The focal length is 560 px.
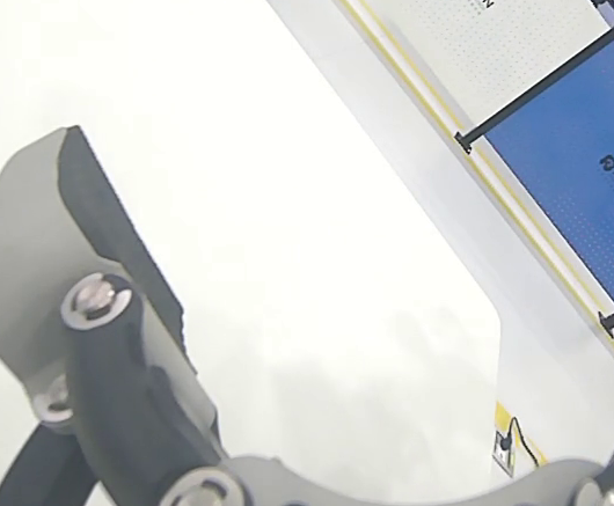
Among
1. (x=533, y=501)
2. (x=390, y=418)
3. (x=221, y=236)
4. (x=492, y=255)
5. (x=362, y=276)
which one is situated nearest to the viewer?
(x=533, y=501)

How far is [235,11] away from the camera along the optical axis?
0.643m

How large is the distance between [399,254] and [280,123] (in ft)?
0.672

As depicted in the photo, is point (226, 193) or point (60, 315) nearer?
point (60, 315)

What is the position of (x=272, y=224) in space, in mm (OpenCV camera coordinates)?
(-30, -26, 504)

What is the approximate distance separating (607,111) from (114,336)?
10.591ft

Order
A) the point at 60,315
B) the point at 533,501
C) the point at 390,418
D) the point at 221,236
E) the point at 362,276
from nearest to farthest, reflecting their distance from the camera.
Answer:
the point at 533,501
the point at 60,315
the point at 221,236
the point at 390,418
the point at 362,276

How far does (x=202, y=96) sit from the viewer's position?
1.691 feet

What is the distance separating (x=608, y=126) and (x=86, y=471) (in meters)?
3.246

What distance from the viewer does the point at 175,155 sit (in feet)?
1.486

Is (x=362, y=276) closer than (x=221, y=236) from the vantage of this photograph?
No

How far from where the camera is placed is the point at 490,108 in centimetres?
304.2

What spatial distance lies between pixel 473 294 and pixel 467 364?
0.445 feet

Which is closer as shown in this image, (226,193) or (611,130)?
(226,193)

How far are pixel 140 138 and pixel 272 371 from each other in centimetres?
19.6

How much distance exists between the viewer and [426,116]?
3095 millimetres

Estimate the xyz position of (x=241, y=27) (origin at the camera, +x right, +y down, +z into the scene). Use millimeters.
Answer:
(-80, -259, 632)

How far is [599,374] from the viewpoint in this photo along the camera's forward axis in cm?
289.0

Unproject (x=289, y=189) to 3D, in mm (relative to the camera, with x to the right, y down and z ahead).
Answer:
(-18, -61, 550)

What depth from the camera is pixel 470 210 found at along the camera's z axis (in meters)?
2.864

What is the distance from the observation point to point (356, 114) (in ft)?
7.793

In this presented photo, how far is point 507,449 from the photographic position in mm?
1997

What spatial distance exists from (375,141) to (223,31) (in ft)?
6.081
